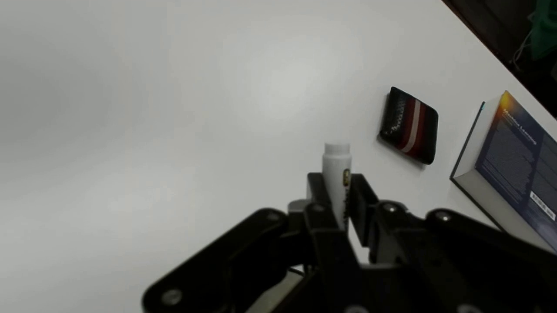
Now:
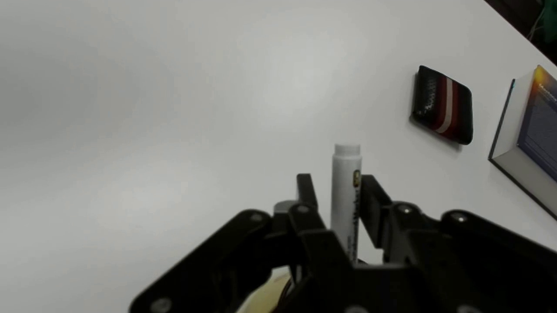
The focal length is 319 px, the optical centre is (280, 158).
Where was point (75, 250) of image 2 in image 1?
[47, 252]
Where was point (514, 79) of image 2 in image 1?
[484, 102]
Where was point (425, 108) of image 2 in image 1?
[391, 129]
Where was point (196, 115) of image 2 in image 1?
[171, 129]
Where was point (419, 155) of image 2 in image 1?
[383, 173]
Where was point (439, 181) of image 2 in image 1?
[400, 197]
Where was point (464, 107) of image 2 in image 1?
[429, 129]
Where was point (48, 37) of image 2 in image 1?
[34, 51]
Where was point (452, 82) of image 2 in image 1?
[421, 104]
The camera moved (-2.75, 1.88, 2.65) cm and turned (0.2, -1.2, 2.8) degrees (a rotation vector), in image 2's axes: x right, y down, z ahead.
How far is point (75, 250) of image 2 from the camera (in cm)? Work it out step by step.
In image 1: (47, 252)
Lens distortion: small
Corrected for the turn = (47, 252) rotated by (-0.2, 1.2, -2.8) degrees = (62, 263)
Disparity in x = 62 - 75 = -13 px
Pixels from centre = 62 - 280 = -218 px
Depth = (focal length · move right - pixels from centre · move ahead) / disparity = (319 · (-2.75) - (-218) · 2.65) / (-13) = (-877.25 - (-577.7)) / (-13) = -299.55 / (-13) = 23.0 cm
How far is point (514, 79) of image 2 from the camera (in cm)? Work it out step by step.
In image 1: (484, 102)
Lens distortion: small
Corrected for the turn = (484, 102) rotated by (-0.2, 1.2, -2.8) degrees = (490, 92)
Disparity in x = 490 - 514 = -24 px
Pixels from centre = 490 - 280 = 210 px
Depth = (focal length · move right - pixels from centre · move ahead) / disparity = (319 · (-2.75) - 210 · 2.65) / (-24) = (-877.25 - 556.5) / (-24) = -1433.75 / (-24) = 59.7 cm
